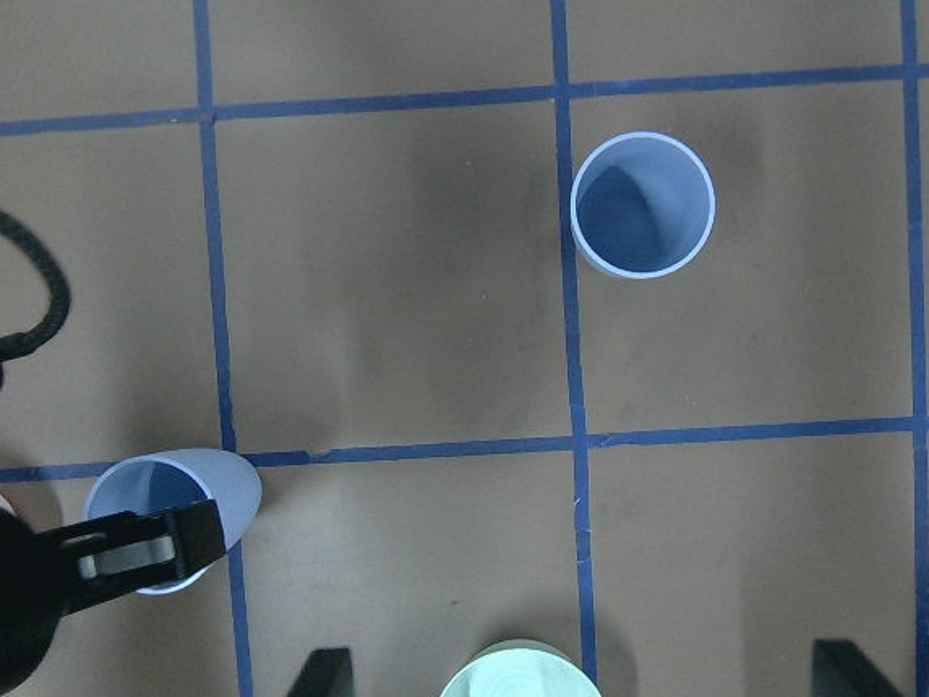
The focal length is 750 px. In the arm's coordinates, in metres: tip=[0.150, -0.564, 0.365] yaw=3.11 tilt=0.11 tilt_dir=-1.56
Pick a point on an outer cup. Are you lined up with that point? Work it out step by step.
Outer cup: pixel (642, 203)
Going straight down, the gripper lands at: (545, 471)
Gap right in the image ≈ 0.069 m
Gap up in the image ≈ 0.181 m
Image right, in the arm's axes = (cos(yaw), sin(yaw)) = (cos(3.11), sin(3.11)) = (-1.000, 0.032)
Image up, in the arm's axes = (-sin(yaw), cos(yaw)) = (-0.032, -1.000)
Move = gap right × image right + gap up × image up = 0.069 × (-1.000, 0.032) + 0.181 × (-0.032, -1.000) = (-0.075, -0.179) m
Target = tip + move = (0.150, -0.564) + (-0.075, -0.179) = (0.075, -0.743) m
Distance to move = √((-0.075)² + (-0.179)²) = 0.194 m
Lined up (within 0.02 m)? 0.194 ≥ 0.02, so no
